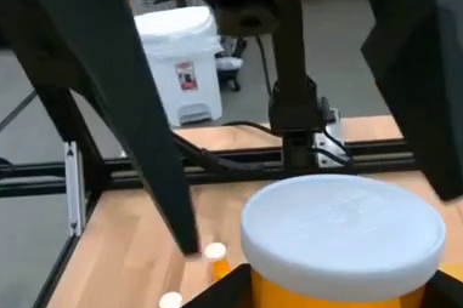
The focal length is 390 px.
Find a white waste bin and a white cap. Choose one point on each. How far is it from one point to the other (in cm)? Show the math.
White waste bin: pixel (180, 39), depth ≈ 206.8 cm
White cap: pixel (344, 234), depth ≈ 7.7 cm
Gap in the image plane ≈ 109.2 cm
Depth gap = 206.8 - 7.7 = 199.1 cm
Straight-line distance = sqrt(gap in the image plane^2 + depth gap^2) = sqrt(109.2^2 + 199.1^2) = 227.1 cm
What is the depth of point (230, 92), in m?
2.744
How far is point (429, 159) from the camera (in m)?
0.114
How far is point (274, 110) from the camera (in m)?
0.593
